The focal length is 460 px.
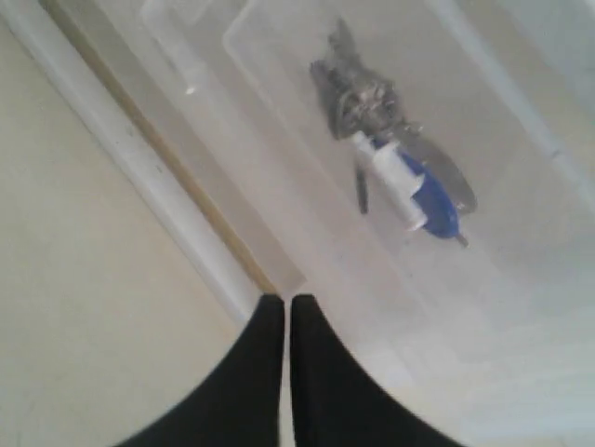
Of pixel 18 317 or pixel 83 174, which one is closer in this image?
pixel 18 317

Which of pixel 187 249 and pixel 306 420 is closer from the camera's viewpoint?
pixel 306 420

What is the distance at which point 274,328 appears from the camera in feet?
0.315

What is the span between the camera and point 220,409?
68 millimetres

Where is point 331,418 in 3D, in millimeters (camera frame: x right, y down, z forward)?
(5, 30, 66)

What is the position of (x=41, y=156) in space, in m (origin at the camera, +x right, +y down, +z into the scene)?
(-0.142, -0.027, 0.259)

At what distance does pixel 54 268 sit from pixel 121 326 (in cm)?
4.5

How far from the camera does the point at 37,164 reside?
10.05 inches

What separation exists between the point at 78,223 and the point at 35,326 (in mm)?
59

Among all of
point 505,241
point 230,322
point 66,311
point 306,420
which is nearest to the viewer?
point 306,420

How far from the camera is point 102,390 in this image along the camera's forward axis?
0.223 meters

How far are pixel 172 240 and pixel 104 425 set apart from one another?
0.355 feet

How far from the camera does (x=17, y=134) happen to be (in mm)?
255

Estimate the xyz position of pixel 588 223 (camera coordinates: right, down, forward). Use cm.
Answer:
(10.2, 0.6, 16.2)

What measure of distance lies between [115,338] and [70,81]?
0.509ft

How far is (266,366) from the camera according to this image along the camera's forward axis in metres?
0.082

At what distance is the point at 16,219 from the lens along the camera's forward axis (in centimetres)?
23.5

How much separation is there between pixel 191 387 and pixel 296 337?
0.599 feet

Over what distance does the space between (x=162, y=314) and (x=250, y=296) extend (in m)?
0.056

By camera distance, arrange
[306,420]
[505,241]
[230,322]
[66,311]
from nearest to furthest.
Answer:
1. [306,420]
2. [505,241]
3. [66,311]
4. [230,322]

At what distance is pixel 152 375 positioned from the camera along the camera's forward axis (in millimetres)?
242

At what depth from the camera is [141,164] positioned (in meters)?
0.289
